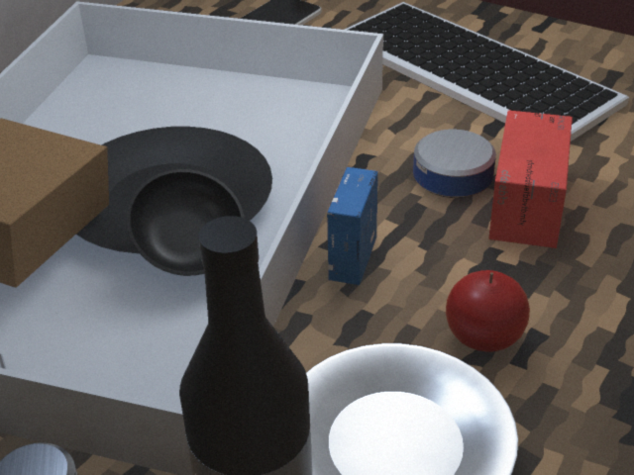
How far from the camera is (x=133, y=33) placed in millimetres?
1234

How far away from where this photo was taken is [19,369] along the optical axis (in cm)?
83.6

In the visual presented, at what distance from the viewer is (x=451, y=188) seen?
100.4cm

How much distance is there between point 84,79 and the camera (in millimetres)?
1223

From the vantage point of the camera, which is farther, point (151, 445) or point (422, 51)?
point (422, 51)

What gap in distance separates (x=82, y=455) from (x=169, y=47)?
62.3 cm

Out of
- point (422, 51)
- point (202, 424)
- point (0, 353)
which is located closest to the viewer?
point (202, 424)

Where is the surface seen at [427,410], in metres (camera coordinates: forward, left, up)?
(0.790, -0.089, -0.140)

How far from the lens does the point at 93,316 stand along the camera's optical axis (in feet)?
2.91

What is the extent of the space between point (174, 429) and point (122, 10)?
674 mm

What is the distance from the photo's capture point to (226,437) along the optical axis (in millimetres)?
544

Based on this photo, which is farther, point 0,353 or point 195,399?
point 0,353

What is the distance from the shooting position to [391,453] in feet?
2.48

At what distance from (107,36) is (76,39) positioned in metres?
0.04

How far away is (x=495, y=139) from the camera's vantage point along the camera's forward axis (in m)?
1.10

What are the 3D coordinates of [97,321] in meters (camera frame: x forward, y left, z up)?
(0.881, 0.200, -0.076)

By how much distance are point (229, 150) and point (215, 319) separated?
22.09 inches
